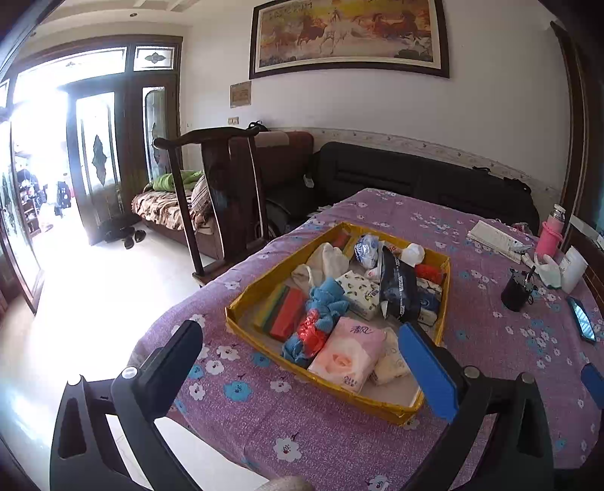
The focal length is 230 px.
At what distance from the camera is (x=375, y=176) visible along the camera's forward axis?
1595 mm

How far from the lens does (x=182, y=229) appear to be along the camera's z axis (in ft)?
5.630

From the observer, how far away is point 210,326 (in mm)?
262

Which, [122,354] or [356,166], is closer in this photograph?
[122,354]

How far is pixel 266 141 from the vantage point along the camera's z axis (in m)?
1.427

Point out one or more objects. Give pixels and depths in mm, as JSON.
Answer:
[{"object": "blue cloth", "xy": [327, 302], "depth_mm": 271}, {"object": "yellow tray", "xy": [242, 298], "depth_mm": 266}, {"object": "dark plastic bag", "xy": [396, 287], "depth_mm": 278}, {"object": "wooden chair", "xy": [211, 196], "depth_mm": 797}, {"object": "pink tissue pack", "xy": [345, 352], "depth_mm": 211}]

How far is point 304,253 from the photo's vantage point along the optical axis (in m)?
0.374

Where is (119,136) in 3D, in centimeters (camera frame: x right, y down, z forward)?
(-221.1, -142.3, 189.4)

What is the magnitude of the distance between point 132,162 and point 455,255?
128.37 inches

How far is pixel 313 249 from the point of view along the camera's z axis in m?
0.393

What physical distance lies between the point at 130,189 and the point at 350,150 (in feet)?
8.644

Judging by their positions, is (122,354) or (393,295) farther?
(122,354)

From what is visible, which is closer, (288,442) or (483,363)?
(288,442)

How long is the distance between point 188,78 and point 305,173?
2375 millimetres

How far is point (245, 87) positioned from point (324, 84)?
93.6cm

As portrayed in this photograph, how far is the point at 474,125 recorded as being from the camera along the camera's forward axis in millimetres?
1201

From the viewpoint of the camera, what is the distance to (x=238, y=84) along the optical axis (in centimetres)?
200.2

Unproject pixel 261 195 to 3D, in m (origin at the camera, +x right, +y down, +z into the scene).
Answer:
(-0.174, -0.258, 0.985)
